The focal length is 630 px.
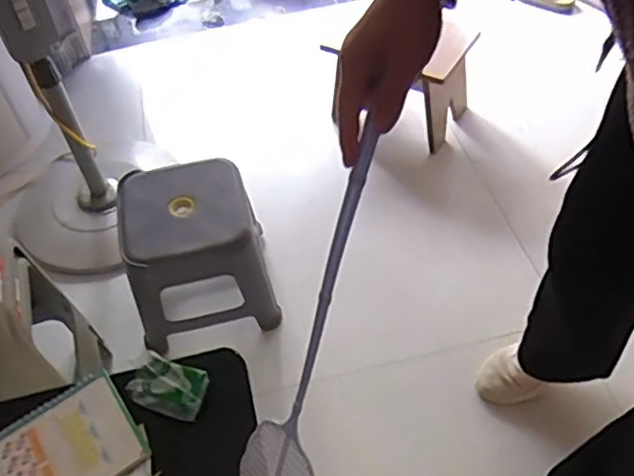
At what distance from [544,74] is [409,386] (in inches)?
35.45

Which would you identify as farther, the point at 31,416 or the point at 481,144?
the point at 481,144

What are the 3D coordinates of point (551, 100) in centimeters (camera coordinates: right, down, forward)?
(59.0, -34.7, 160.8)

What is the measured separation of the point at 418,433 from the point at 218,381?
52.6 centimetres

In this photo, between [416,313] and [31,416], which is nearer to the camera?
[31,416]

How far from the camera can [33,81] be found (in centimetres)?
115.8

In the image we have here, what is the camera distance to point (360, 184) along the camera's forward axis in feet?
1.692

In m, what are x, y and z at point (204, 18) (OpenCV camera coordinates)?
(-0.384, -0.750, 2.105)

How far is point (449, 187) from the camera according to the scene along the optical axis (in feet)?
5.127

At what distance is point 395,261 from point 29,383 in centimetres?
90.0

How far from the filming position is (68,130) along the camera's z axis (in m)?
1.308

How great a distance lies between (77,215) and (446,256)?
87.9 centimetres

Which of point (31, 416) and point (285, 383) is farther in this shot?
point (285, 383)

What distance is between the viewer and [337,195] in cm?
176.8

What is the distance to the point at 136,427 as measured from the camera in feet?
2.289

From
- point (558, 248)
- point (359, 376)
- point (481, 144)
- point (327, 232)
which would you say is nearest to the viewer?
point (558, 248)

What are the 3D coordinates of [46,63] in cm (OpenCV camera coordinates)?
(-51.6, -33.2, 116.3)

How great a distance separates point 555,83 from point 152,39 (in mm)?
1266

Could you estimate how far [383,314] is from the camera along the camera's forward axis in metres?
1.493

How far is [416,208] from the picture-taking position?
1538 mm

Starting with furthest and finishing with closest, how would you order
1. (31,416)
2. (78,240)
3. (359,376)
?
1. (78,240)
2. (359,376)
3. (31,416)

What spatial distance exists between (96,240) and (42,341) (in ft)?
0.944

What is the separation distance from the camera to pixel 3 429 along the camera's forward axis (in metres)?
0.699
